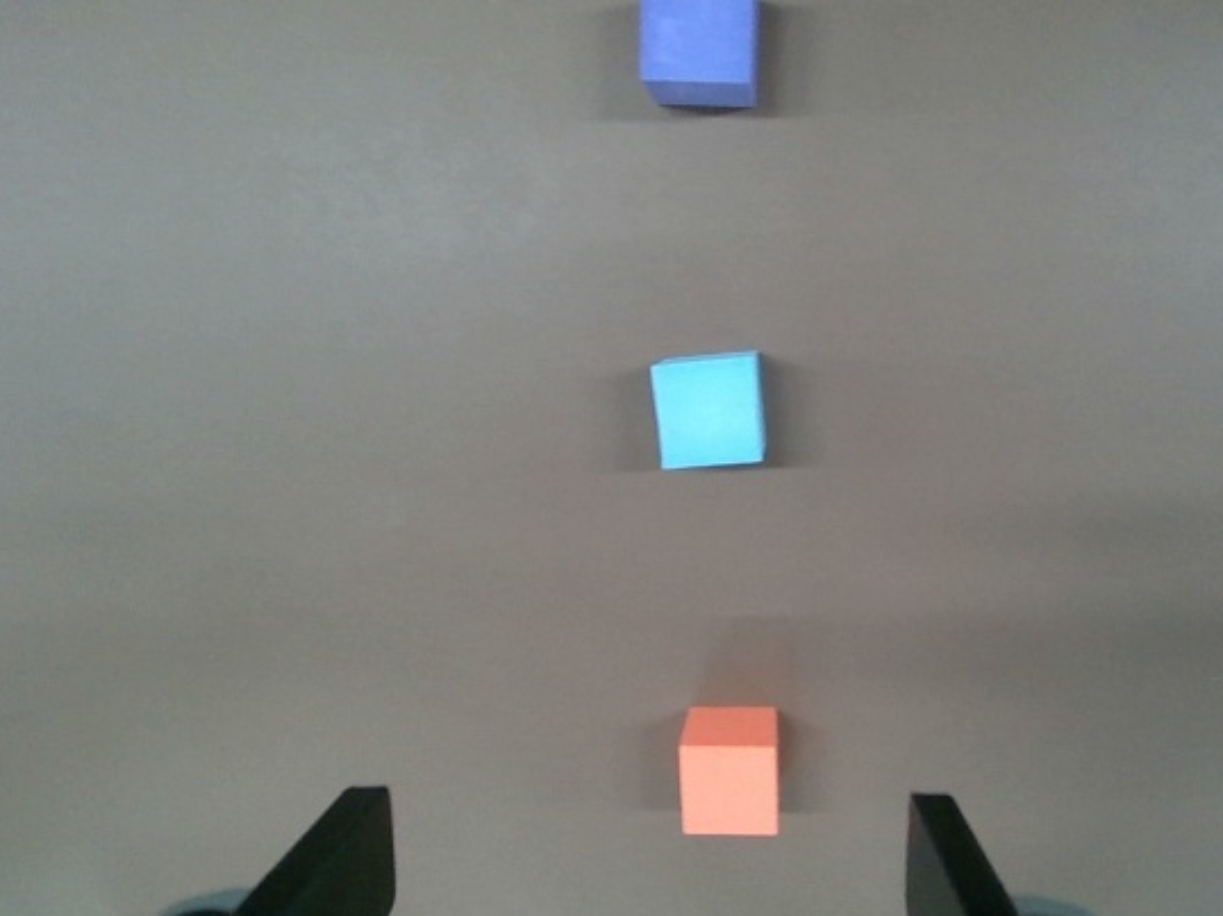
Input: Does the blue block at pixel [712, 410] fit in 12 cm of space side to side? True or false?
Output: true
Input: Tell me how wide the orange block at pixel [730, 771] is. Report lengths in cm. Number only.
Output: 6.4
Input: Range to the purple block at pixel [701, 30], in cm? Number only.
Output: 47.0
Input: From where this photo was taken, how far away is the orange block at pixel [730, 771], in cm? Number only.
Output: 56.1
